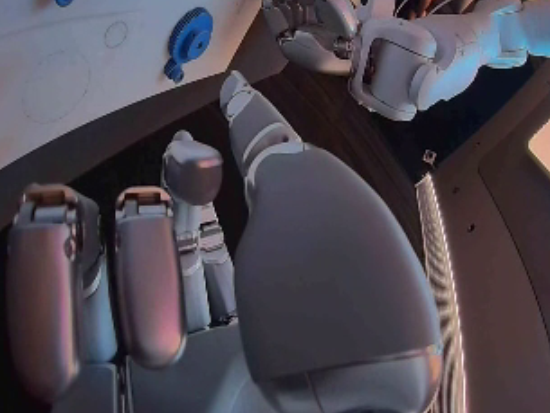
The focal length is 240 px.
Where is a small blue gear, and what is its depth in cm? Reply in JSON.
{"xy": [192, 36], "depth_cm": 24.3}
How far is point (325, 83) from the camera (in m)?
1.924
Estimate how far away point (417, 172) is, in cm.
208.0
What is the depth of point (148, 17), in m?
0.191
